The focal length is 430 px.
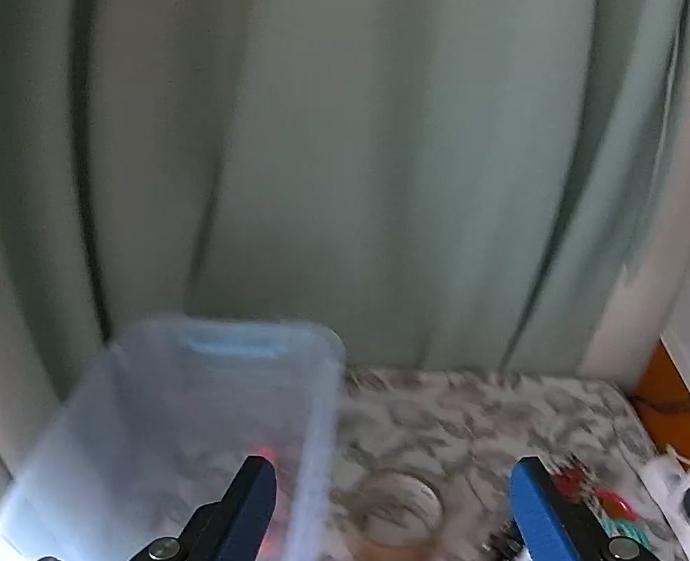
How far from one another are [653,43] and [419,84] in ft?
0.790

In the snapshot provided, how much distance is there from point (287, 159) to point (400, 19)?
0.551 feet

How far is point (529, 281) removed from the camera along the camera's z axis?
1.468 ft

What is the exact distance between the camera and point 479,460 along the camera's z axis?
1.388ft

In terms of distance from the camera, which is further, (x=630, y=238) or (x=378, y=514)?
(x=630, y=238)

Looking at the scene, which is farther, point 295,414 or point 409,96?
point 295,414

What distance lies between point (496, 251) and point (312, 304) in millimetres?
213

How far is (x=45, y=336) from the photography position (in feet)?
1.033

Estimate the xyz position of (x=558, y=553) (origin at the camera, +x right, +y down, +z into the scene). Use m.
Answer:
(0.044, 0.055, 0.067)

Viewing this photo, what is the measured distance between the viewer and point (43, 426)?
25.7cm

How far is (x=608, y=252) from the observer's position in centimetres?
43.1

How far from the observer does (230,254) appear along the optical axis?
18.29 inches

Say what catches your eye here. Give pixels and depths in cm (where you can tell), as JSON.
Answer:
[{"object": "green curtain", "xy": [323, 117], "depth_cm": 37.5}, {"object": "floral-covered counter", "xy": [505, 418], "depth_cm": 48.1}, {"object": "clear plastic container", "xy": [225, 432]}]

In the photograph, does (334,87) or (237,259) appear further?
(237,259)

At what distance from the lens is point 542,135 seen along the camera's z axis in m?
0.360

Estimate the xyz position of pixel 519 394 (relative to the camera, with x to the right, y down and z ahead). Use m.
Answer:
(0.231, 0.147, 0.519)

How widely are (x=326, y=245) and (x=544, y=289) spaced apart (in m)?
0.254

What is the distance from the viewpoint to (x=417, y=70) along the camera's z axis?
357mm
